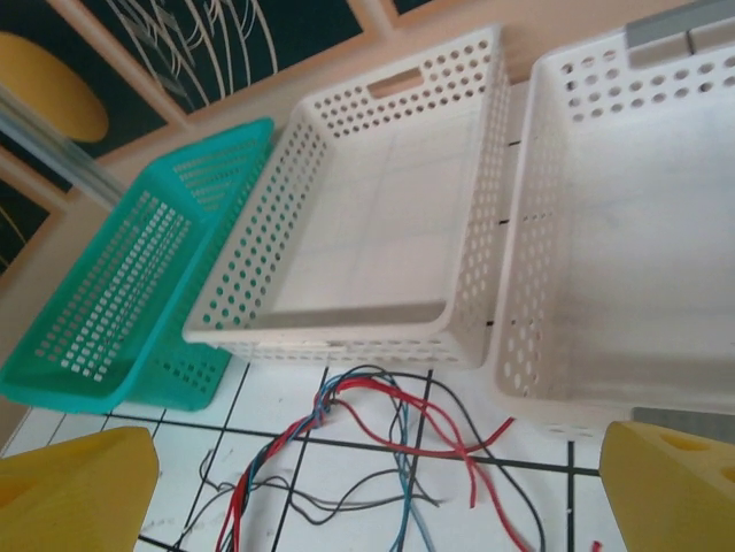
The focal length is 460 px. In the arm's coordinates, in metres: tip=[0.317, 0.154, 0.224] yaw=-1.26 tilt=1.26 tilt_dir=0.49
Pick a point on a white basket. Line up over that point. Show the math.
White basket: pixel (358, 258)
Spot straight below the gripper: below the picture
Gap right in the picture ~ -0.121 m
Gap up in the picture ~ 0.289 m
Picture right, in the arm's axes = (cos(yaw), sin(yaw)) = (cos(-1.26), sin(-1.26)) = (0.306, -0.952)
Picture up, in the arm's axes = (-sin(yaw), cos(yaw)) = (0.952, 0.306)
Move = gap right * picture right + gap up * picture up = -0.121 * (0.306, -0.952) + 0.289 * (0.952, 0.306) = (0.238, 0.204) m
Goal = tip + move = (0.317, 0.154) + (0.238, 0.204) = (0.555, 0.358) m
Length of the move = sqrt(0.238**2 + 0.204**2) = 0.313 m
Already lined up (within 0.02 m)? 0.313 >= 0.02, so no
